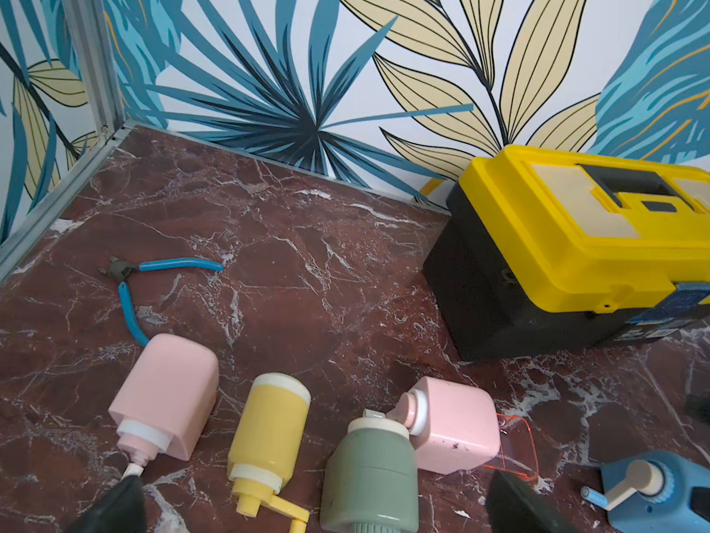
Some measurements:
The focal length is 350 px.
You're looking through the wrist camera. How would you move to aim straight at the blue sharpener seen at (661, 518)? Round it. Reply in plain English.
30 cm to the right and 21 cm down to line up with the blue sharpener seen at (661, 518).
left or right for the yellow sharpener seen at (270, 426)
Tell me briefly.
Left, as far as I can tell.
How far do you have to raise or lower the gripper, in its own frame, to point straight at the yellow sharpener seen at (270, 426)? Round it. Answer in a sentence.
The up/down offset of the yellow sharpener seen at (270, 426) from the tool axis, in gripper coordinates, is 10 cm down.
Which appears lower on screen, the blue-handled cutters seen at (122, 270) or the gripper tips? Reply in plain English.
In the picture, the gripper tips appear lower than the blue-handled cutters seen at (122, 270).
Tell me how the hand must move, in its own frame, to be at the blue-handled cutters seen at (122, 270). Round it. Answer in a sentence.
In the end effector's own frame, reaching the blue-handled cutters seen at (122, 270) takes a move of 21 cm to the left, 6 cm down and 28 cm forward.
